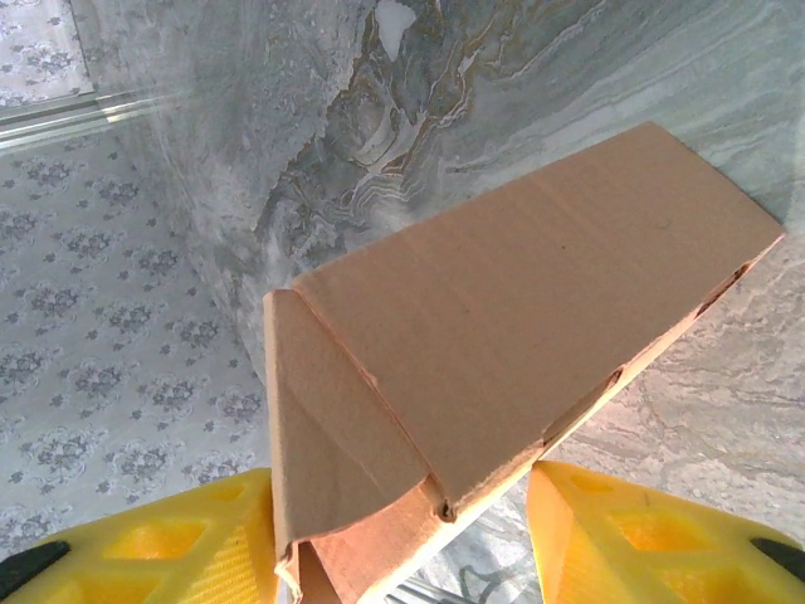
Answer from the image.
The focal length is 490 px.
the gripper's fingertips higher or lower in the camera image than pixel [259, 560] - higher
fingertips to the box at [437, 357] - 3 cm
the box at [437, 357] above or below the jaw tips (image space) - above
